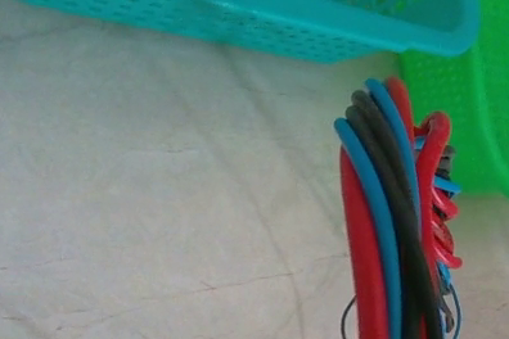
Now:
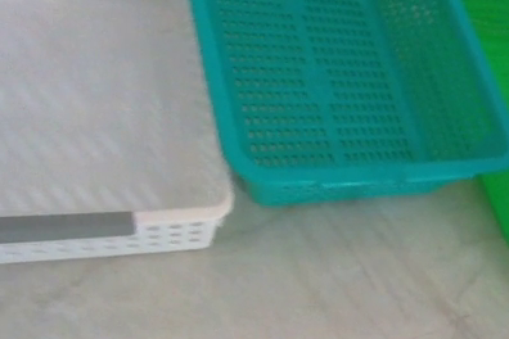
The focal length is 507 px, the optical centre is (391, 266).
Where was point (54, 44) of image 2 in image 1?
out of view
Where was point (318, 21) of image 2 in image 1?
out of view
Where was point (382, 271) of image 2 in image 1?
[231, 168]
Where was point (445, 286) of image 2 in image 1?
[323, 208]
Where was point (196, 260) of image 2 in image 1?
out of view
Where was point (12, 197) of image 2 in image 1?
out of view
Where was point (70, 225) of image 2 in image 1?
out of view
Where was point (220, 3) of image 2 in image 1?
out of view
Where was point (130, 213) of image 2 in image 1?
out of view
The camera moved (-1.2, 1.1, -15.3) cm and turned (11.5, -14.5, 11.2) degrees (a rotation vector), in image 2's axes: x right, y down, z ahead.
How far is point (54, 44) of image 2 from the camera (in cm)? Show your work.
Match in image 1: out of view, so can't triangulate
Depth by eye: about 43.4 cm
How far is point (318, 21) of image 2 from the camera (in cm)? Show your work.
Match in image 1: out of view, so can't triangulate
Depth by eye: about 56.5 cm
